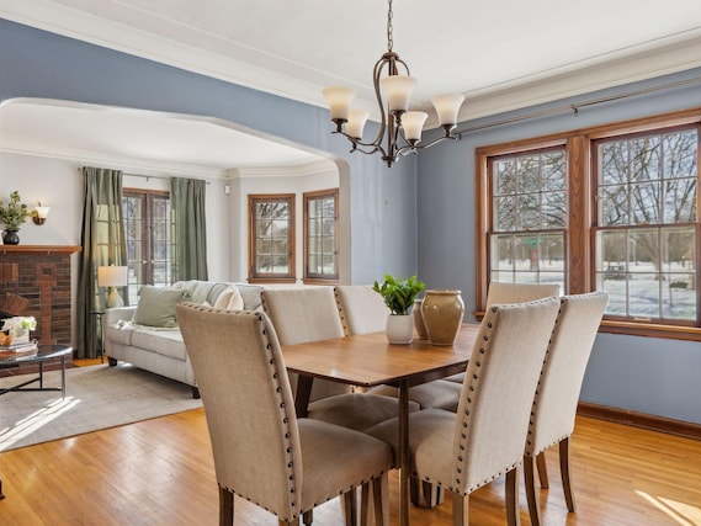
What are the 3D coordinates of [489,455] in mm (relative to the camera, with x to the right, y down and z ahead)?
(496, 685, 1833)

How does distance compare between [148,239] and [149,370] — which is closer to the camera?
[149,370]

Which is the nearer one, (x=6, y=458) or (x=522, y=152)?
(x=6, y=458)

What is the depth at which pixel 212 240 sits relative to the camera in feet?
24.9

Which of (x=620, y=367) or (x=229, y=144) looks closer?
(x=620, y=367)

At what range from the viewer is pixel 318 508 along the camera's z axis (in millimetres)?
2526

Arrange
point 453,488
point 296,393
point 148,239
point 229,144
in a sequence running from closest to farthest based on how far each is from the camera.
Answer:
1. point 453,488
2. point 296,393
3. point 229,144
4. point 148,239

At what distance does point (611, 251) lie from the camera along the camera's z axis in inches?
151

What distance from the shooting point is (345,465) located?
1803 mm

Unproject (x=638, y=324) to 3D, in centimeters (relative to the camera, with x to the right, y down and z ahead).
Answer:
(204, 44, 363)

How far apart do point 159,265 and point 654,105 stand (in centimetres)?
604

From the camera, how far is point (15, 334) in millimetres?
4134

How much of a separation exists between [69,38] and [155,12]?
499 millimetres

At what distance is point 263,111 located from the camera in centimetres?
378

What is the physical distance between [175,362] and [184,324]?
3138mm

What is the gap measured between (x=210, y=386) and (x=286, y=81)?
2744 millimetres

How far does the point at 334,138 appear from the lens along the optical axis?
4.28 metres

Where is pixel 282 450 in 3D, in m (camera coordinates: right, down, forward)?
(-0.21, 0.58, 1.59)

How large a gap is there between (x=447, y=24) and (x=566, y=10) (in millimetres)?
650

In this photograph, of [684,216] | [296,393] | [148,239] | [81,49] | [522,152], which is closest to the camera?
[296,393]

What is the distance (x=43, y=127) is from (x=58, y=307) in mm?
2078

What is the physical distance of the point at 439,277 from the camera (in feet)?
15.8

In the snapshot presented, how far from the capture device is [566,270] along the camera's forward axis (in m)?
4.05
